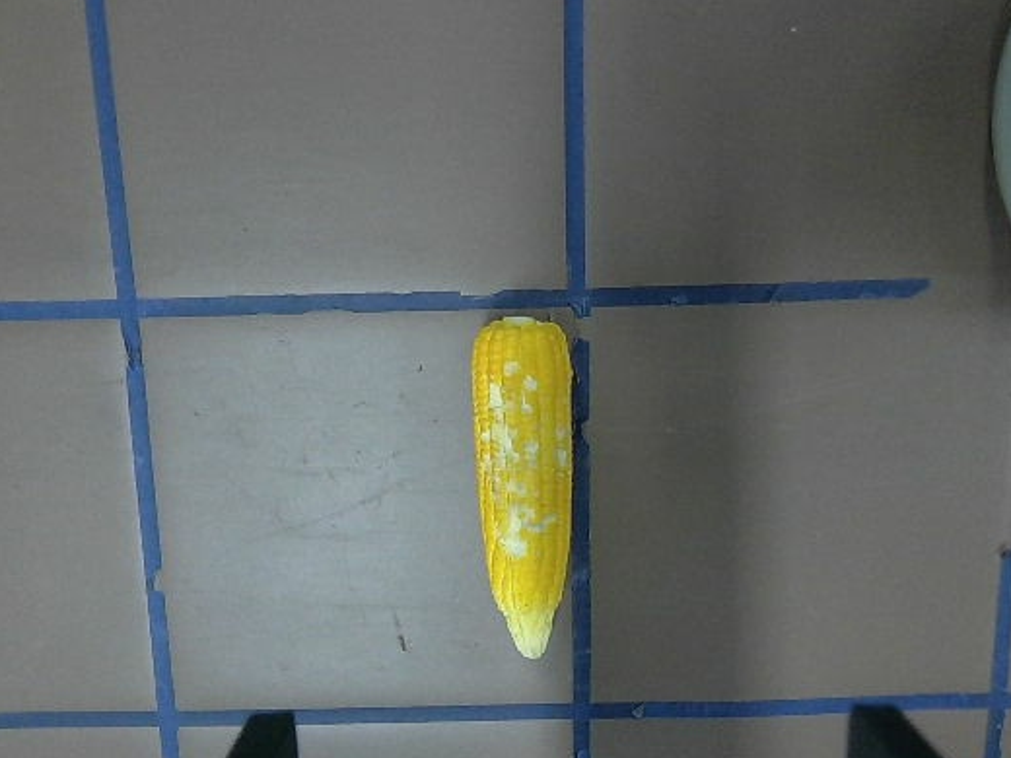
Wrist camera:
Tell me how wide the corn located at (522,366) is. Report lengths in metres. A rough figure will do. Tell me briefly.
The width of the corn located at (522,366) is 0.05 m.
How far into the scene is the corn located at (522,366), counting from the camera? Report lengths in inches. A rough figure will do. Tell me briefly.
The corn located at (522,366) has a depth from the camera of 17 in.
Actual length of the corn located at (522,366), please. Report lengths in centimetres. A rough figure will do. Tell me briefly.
From one end to the other, the corn located at (522,366) is roughly 17 cm.
